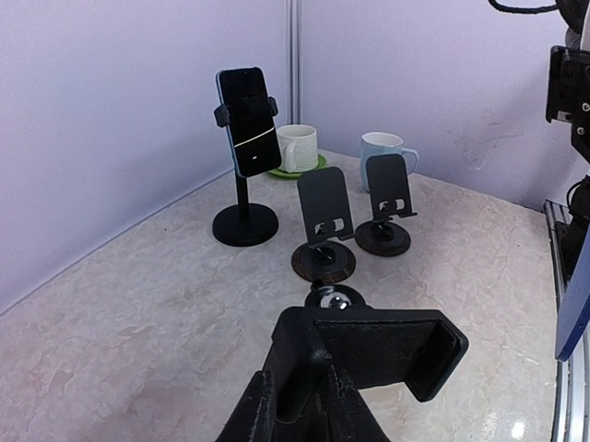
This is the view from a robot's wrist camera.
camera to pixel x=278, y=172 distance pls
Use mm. Approximately 708 millimetres
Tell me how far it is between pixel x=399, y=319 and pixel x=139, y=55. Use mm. Approximately 586 millimetres
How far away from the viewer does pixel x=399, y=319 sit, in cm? Approximately 10.9 centimetres
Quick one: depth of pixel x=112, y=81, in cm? Approximately 45.5 centimetres
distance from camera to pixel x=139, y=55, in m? Approximately 0.479 metres
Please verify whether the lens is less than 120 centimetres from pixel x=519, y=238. Yes
